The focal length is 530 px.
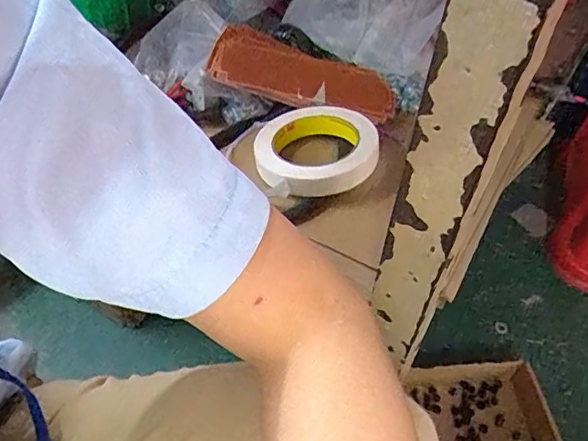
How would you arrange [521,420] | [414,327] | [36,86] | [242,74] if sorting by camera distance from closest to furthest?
1. [36,86]
2. [414,327]
3. [242,74]
4. [521,420]

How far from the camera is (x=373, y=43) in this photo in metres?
0.572

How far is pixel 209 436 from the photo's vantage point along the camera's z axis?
309 millimetres

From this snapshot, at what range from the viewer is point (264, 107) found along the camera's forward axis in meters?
0.551

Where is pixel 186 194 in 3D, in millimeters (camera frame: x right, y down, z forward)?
(-44, -11, 216)

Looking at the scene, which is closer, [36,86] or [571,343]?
[36,86]

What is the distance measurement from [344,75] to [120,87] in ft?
1.323

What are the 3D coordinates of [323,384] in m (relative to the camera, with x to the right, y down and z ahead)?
(0.013, 0.071, 0.228)

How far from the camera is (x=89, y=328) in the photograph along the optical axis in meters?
0.797

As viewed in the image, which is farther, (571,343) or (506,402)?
(571,343)

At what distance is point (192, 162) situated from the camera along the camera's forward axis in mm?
220

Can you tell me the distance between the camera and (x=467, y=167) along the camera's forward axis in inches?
10.48

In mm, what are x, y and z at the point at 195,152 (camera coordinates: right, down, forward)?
(-42, -29, 224)

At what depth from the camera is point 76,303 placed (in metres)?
0.804

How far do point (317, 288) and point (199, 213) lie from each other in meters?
0.070

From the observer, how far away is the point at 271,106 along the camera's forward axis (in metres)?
0.548

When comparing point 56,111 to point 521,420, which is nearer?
point 56,111

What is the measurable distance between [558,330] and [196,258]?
775 mm

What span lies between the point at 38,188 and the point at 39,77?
0.133 feet

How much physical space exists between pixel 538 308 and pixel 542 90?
1.276 feet

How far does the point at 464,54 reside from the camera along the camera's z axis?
0.779 feet

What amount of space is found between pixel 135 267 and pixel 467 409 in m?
0.639

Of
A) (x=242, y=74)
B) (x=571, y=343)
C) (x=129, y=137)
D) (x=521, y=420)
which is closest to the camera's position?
(x=129, y=137)
